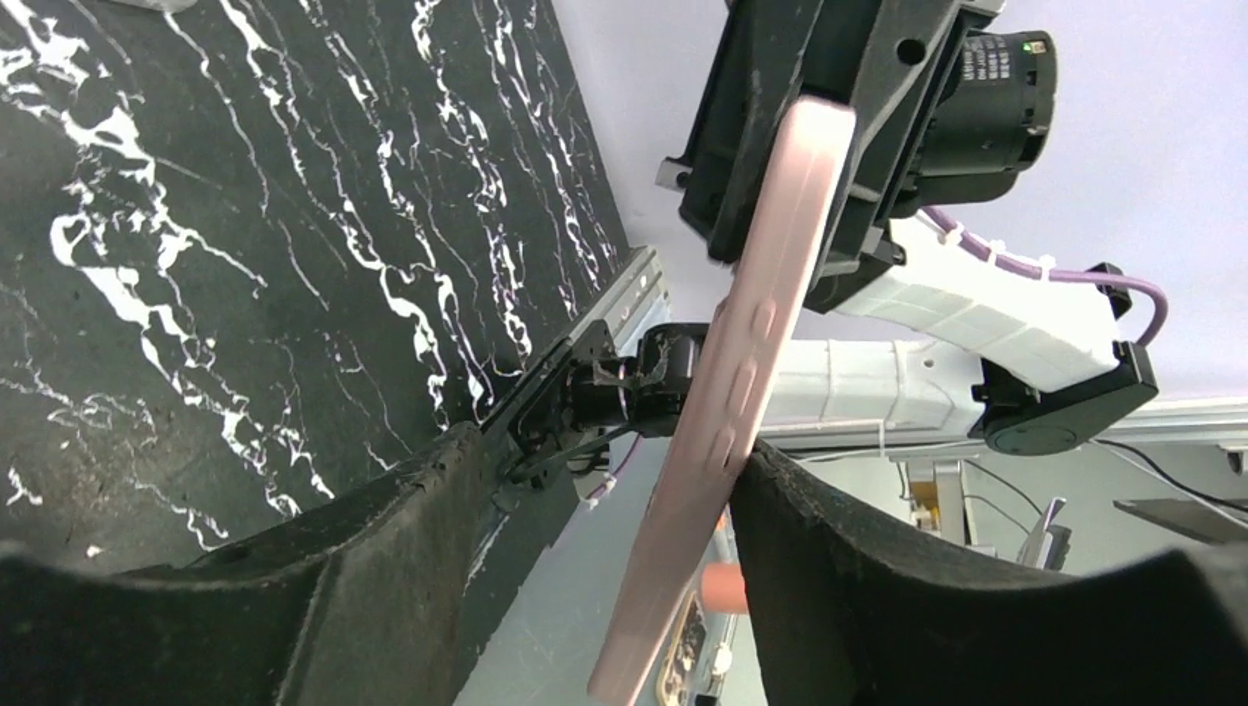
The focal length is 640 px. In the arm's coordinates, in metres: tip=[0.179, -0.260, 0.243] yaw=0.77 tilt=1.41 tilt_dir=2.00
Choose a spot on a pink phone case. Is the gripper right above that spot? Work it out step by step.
Pink phone case: pixel (755, 315)
Going straight down, the gripper lands at: (75, 482)
Gap right in the picture ≈ -0.027 m (as if seen from straight overhead; perspective puts the point's pixel right of the landing spot)
Gap up in the picture ≈ 0.012 m
Picture right, in the arm's axes = (cos(yaw), sin(yaw)) = (cos(0.77), sin(0.77)) = (0.718, 0.696)
Picture up, in the arm's axes = (-sin(yaw), cos(yaw)) = (-0.696, 0.718)
Move = gap right * picture right + gap up * picture up = -0.027 * (0.718, 0.696) + 0.012 * (-0.696, 0.718) = (-0.028, -0.010) m
Target = tip + move = (0.179, -0.260) + (-0.028, -0.010) = (0.151, -0.270) m
Distance to move = sqrt((-0.028)^2 + (-0.010)^2) = 0.030 m
Lined up (within 0.02 m)? 0.030 >= 0.02, so no
